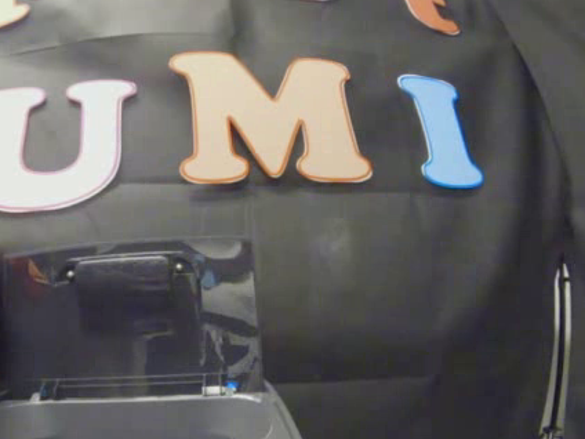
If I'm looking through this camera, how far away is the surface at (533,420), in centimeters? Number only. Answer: 78.6
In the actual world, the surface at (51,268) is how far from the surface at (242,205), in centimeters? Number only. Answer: 32.1
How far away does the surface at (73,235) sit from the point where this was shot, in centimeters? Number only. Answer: 63.4
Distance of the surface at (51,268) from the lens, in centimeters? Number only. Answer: 53.8
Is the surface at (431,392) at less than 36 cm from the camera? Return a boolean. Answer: False
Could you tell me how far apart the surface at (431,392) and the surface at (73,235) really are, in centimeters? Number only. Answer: 68.2
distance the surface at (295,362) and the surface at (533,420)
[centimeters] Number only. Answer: 57.1
